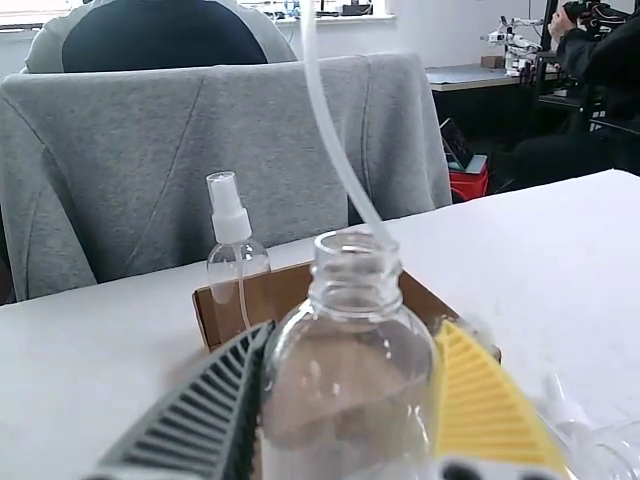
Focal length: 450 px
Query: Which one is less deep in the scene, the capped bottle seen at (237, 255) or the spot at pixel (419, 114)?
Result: the capped bottle seen at (237, 255)
